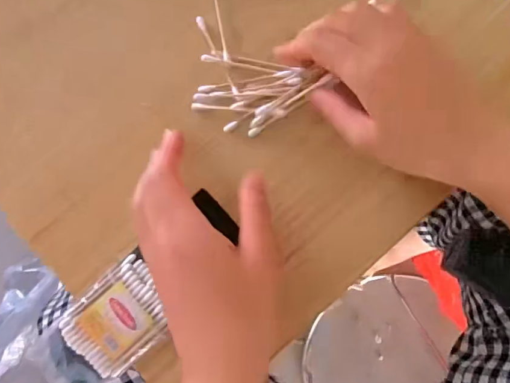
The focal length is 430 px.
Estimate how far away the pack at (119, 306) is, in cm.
32.8
